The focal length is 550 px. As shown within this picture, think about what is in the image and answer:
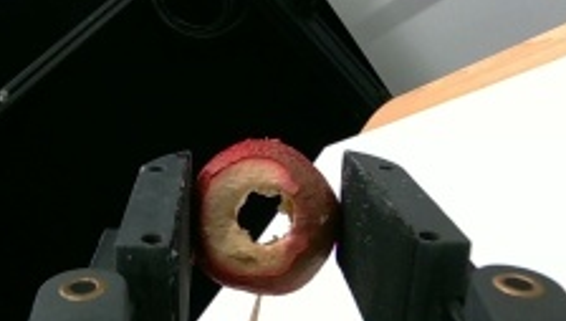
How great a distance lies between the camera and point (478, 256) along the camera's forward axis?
29.2cm

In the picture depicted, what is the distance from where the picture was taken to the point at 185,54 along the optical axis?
56.72 inches

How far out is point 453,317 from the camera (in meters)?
0.072

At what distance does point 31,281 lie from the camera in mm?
1165

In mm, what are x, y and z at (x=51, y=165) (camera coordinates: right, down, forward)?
(-537, 12, 1222)

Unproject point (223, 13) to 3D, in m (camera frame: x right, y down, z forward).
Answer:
(-0.167, -0.405, 1.512)

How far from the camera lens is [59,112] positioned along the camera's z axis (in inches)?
49.14

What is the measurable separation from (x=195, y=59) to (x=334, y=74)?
382mm

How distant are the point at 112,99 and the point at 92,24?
19.2cm

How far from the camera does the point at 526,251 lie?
27.1cm

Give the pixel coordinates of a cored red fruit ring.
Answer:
[266, 216]

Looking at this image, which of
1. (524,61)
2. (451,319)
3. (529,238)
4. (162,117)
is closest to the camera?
(451,319)

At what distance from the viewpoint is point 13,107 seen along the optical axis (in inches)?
47.03

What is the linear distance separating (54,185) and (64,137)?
0.116 m

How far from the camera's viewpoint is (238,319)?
0.440 m

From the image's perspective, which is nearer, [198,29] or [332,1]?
[198,29]

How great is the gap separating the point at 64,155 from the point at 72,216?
14.4 cm

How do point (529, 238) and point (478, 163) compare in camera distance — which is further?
point (478, 163)
